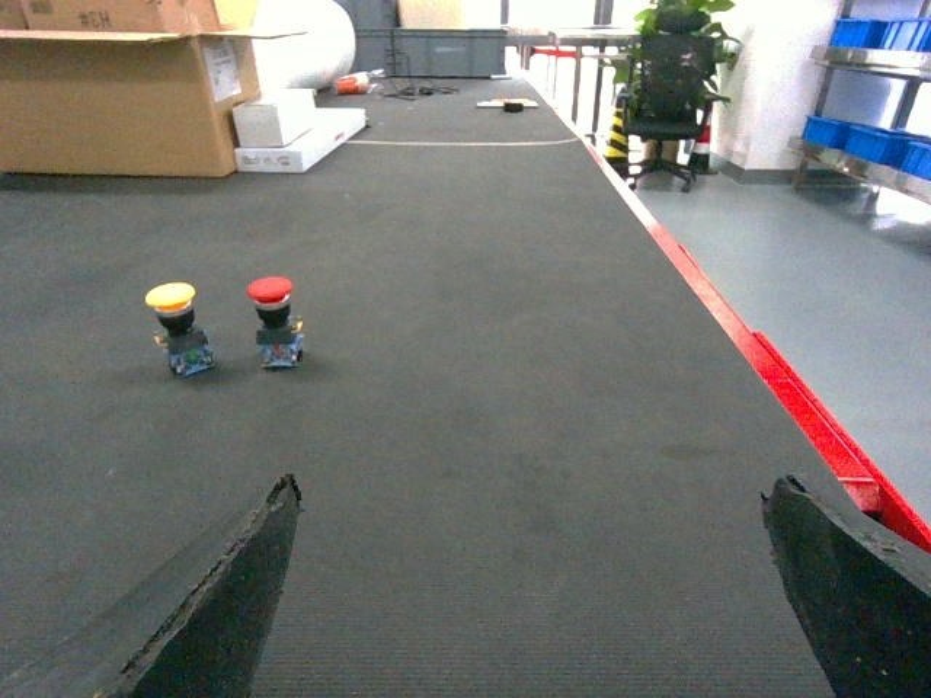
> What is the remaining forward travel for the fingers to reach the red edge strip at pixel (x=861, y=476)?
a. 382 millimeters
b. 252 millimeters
b
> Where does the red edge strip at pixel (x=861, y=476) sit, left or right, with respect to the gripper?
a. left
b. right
b
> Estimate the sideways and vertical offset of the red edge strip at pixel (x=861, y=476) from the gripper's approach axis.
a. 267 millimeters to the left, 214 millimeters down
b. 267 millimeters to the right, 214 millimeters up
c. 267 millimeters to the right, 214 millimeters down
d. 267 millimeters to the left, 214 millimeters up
c
